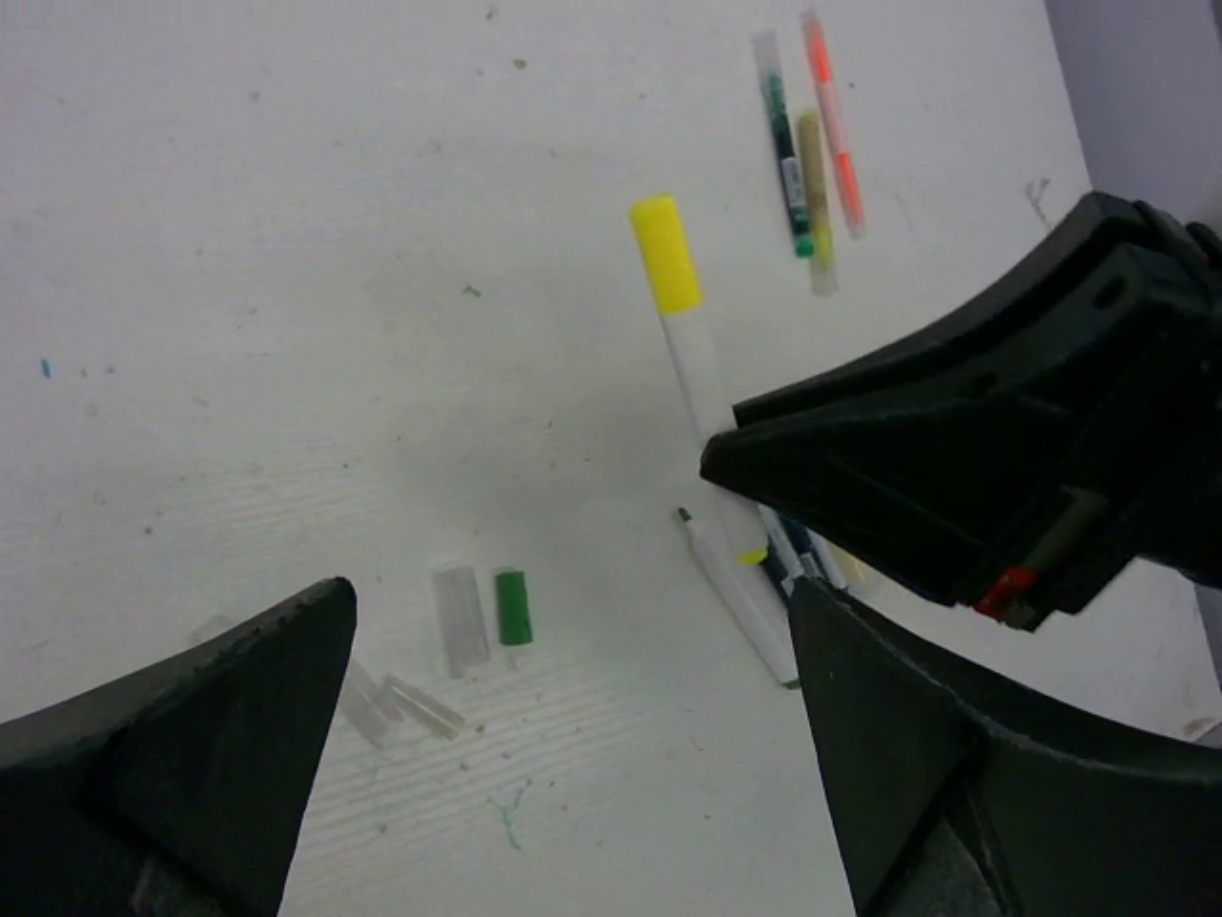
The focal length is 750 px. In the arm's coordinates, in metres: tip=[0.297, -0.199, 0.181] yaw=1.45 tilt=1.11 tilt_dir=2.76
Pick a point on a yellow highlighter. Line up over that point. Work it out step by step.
Yellow highlighter: at (655, 214)
Spot straight below the gripper: (395, 601)
Error right in the picture: about 0.023 m
Error up in the picture: about 0.092 m
Picture right, in the arm's axes = (cos(yaw), sin(yaw)) = (cos(1.45), sin(1.45)) = (0.121, 0.993)
Picture up, in the arm's axes = (-sin(yaw), cos(yaw)) = (-0.993, 0.121)
Move = error right * picture right + error up * picture up = 0.023 * (0.121, 0.993) + 0.092 * (-0.993, 0.121) = (-0.089, 0.034) m
New position = tip + move = (0.297, -0.199) + (-0.089, 0.034) = (0.208, -0.165) m
Length of the move = sqrt((-0.089)^2 + 0.034^2) = 0.095 m
Lined up before the move (within 0.02 m)? 0.095 >= 0.02, so no
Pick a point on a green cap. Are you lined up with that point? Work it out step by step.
Green cap: at (510, 581)
Spot straight below the gripper: (395, 601)
Error right in the picture: about 0.046 m
Error up in the picture: about 0.009 m
Picture right, in the arm's axes = (cos(yaw), sin(yaw)) = (cos(1.45), sin(1.45)) = (0.121, 0.993)
Picture up, in the arm's axes = (-sin(yaw), cos(yaw)) = (-0.993, 0.121)
Move = error right * picture right + error up * picture up = 0.046 * (0.121, 0.993) + 0.009 * (-0.993, 0.121) = (-0.003, 0.047) m
New position = tip + move = (0.297, -0.199) + (-0.003, 0.047) = (0.294, -0.152) m
Length of the move = sqrt((-0.003)^2 + 0.047^2) = 0.047 m
Lined up (within 0.02 m)? 0.047 >= 0.02, so no
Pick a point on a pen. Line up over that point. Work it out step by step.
Pen: at (766, 42)
Spot straight below the gripper: (395, 601)
Error right in the picture: about 0.202 m
Error up in the picture: about 0.341 m
Picture right, in the arm's axes = (cos(yaw), sin(yaw)) = (cos(1.45), sin(1.45)) = (0.121, 0.993)
Picture up, in the arm's axes = (-sin(yaw), cos(yaw)) = (-0.993, 0.121)
Move = error right * picture right + error up * picture up = 0.202 * (0.121, 0.993) + 0.341 * (-0.993, 0.121) = (-0.314, 0.242) m
New position = tip + move = (0.297, -0.199) + (-0.314, 0.242) = (-0.017, 0.043) m
Length of the move = sqrt((-0.314)^2 + 0.242^2) = 0.396 m
Lined up before the move (within 0.02 m)? 0.396 >= 0.02, so no
